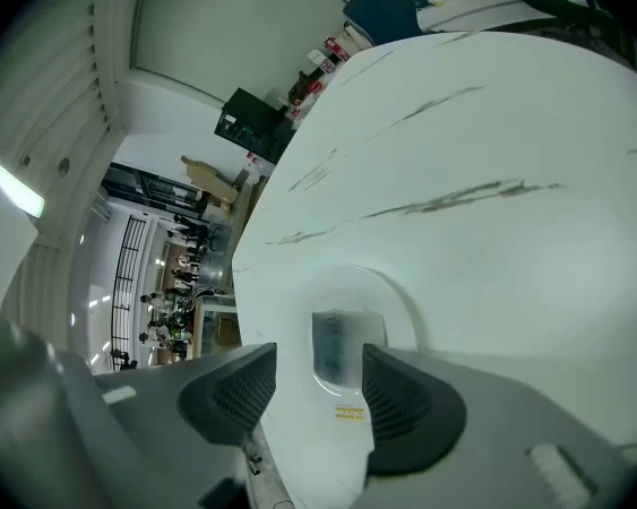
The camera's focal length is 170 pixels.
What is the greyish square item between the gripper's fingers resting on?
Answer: a pale round plate
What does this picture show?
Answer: A robot gripper with dark ridged fingertips reaches over a white marbled surface towards a greyish square item on a round plate, with a busy indoor room in the background.
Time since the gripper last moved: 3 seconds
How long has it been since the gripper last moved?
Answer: 3 seconds
Answer this for the image: the surface at 220,252 closer to the camera than the small yellow sticker at 350,412?
Answer: Nope.
What depth does the camera see the pale round plate at 355,287 at in centimetres? Number only.
Answer: 16.5
